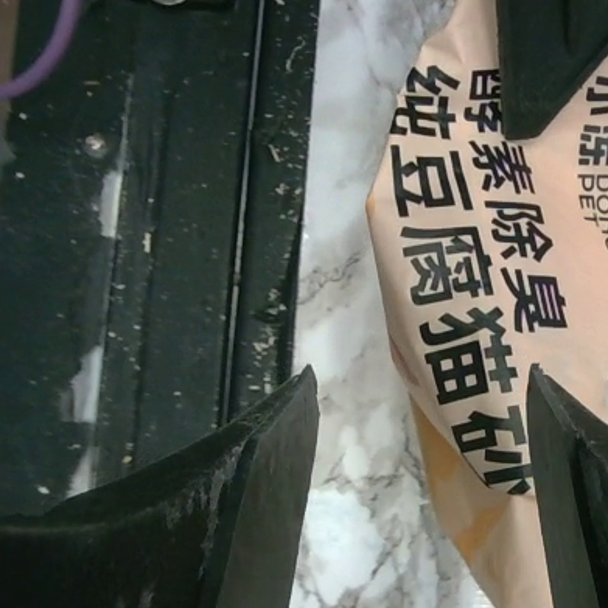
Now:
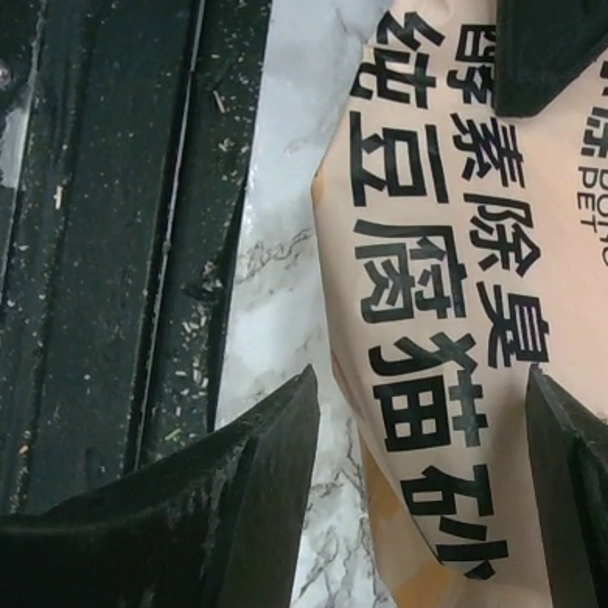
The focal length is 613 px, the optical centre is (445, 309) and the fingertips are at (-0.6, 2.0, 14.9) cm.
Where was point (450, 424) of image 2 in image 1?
[487, 376]
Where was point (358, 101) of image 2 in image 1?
[396, 137]
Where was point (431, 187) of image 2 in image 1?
[458, 198]
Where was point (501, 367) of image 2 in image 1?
[526, 332]
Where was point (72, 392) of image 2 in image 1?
[165, 407]
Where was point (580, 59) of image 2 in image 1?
[569, 88]
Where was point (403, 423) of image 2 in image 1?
[450, 380]
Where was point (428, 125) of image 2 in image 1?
[452, 151]
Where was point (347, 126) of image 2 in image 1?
[389, 157]
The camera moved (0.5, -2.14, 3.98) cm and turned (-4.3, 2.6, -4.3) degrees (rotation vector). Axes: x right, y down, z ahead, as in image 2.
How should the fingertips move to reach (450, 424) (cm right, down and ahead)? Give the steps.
In image 1: (487, 376)
Lens distortion: small
Without the rotation = (487, 376) rotated by (4.3, -2.6, 4.3) degrees = (456, 332)
Shift in y = 332 - 424 = -92 px
Pixels from centre = 332 - 309 = 23 px
Depth = (focal length · move down - pixels from centre · move ahead) / shift = (613 · (-2.14) - 23 · 3.98) / (-92) = (-1311.82 - 91.54) / (-92) = -1403.36 / (-92) = 15.3 cm
Right of the camera = (x - centre x) · depth / focal length = (450 - 445) · 15.3 / 613 = 0.1 cm
Down from the camera = (y - centre y) · depth / focal length = (424 - 309) · 15.3 / 613 = 2.9 cm
From the fingertips = (right, down, depth) - fingertips = (0.1, 2.9, 15.3) - (-0.6, 2.0, 14.9) = (0.7, 0.9, 0.4) cm
If I closed now, would that point be between the fingertips? yes
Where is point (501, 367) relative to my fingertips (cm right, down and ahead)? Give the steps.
In image 1: (526, 332)
Lens distortion: small
Without the rotation = (526, 332) rotated by (4.3, -2.6, 4.3) degrees = (498, 291)
Shift in y = 291 - 367 = -76 px
Pixels from centre = 291 - 309 = -18 px
Depth = (focal length · move down - pixels from centre · move ahead) / shift = (613 · (-2.14) - (-18) · 3.98) / (-76) = (-1311.82 - (-71.64)) / (-76) = -1240.18 / (-76) = 16.3 cm
Right of the camera = (x - centre x) · depth / focal length = (501 - 445) · 16.3 / 613 = 1.5 cm
Down from the camera = (y - centre y) · depth / focal length = (367 - 309) · 16.3 / 613 = 1.5 cm
From the fingertips = (right, down, depth) - fingertips = (1.5, 1.5, 16.3) - (-0.6, 2.0, 14.9) = (2.1, -0.5, 1.4) cm
If I closed now, would that point be between the fingertips? maybe
